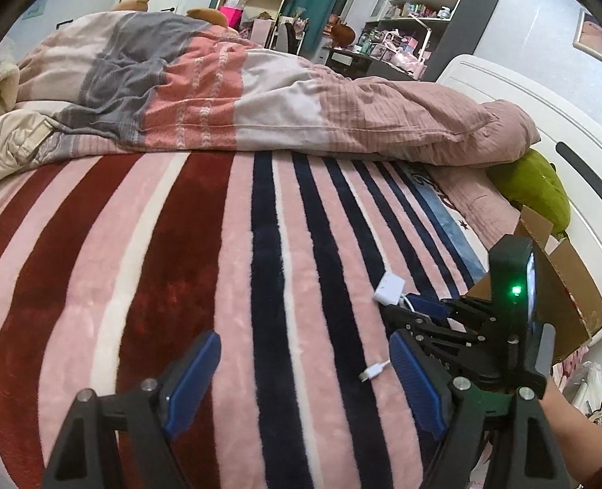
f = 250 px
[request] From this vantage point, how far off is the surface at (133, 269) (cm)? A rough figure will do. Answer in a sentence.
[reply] The estimated depth of the surface at (133, 269) from the camera is 20 cm.
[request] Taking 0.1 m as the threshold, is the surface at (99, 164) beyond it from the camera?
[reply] yes
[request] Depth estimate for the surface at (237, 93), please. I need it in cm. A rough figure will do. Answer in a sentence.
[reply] The surface at (237, 93) has a depth from the camera of 37 cm.
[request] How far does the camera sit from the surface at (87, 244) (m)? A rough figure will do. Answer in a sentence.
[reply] The camera sees the surface at (87, 244) at a depth of 0.19 m.
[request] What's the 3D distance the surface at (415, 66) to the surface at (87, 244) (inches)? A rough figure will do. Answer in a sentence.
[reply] From the surface at (415, 66) to the surface at (87, 244) it is 69 in.
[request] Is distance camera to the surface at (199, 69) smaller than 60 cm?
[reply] yes
